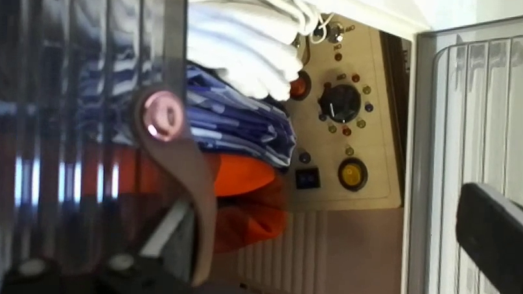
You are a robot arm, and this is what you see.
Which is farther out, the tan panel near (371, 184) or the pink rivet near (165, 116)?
The tan panel

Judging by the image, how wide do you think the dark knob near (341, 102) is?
Roughly 3.0 cm

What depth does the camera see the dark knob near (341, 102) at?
Roughly 34.1 cm

